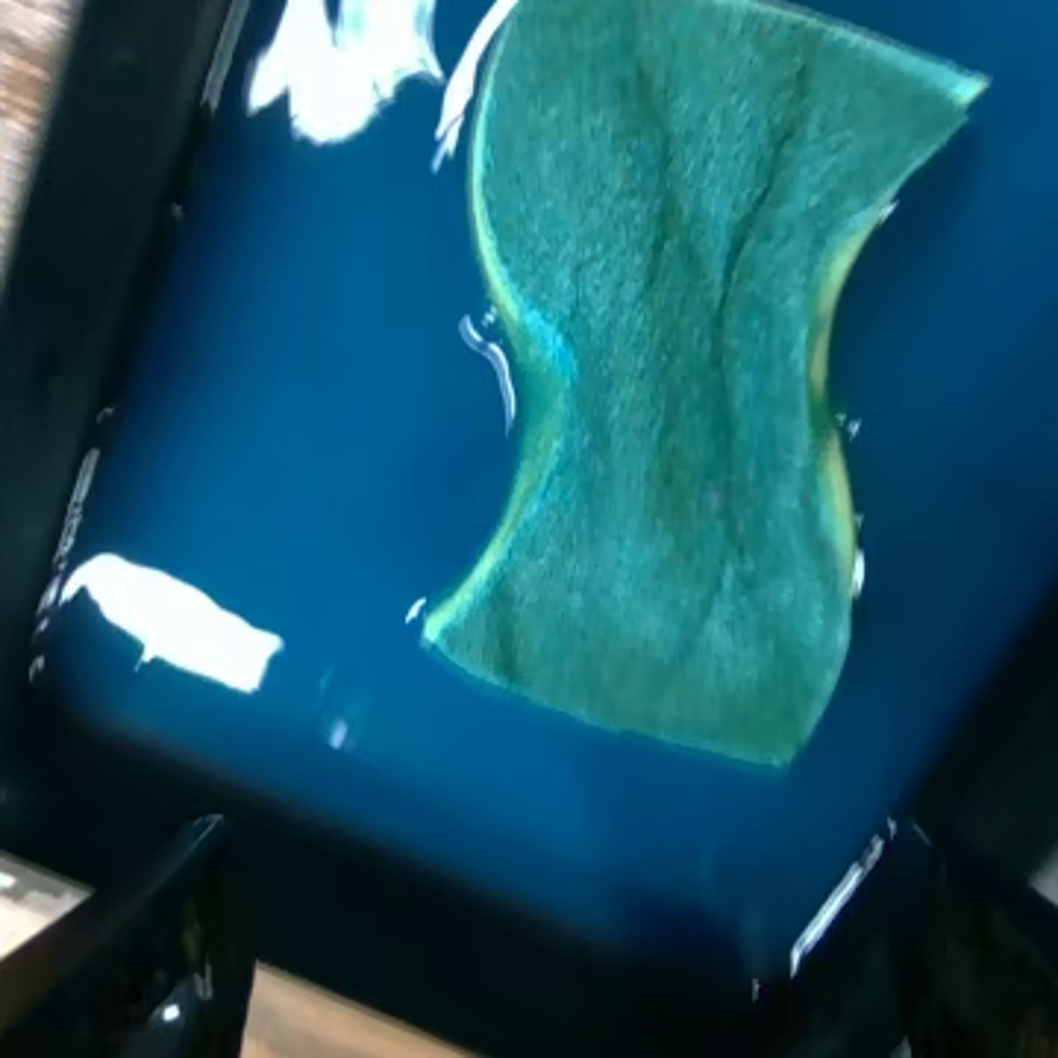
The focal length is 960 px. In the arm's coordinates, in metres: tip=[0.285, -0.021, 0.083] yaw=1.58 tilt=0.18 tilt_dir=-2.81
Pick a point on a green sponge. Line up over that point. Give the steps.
Green sponge: at (703, 133)
Where the gripper would land: (587, 628)
Error right in the picture ≈ 0.016 m
Error up in the picture ≈ 0.075 m
Picture right, in the arm's axes = (cos(yaw), sin(yaw)) = (cos(1.58), sin(1.58)) = (-0.009, 1.000)
Picture up, in the arm's axes = (-sin(yaw), cos(yaw)) = (-1.000, -0.009)
Move = error right × picture right + error up × picture up = 0.016 × (-0.009, 1.000) + 0.075 × (-1.000, -0.009) = (-0.075, 0.015) m
Target = tip + move = (0.285, -0.021) + (-0.075, 0.015) = (0.210, -0.006) m
Distance to move = √((-0.075)² + 0.015²) = 0.076 m
Lined up before moving (within 0.02 m)? 0.076 ≥ 0.02, so no
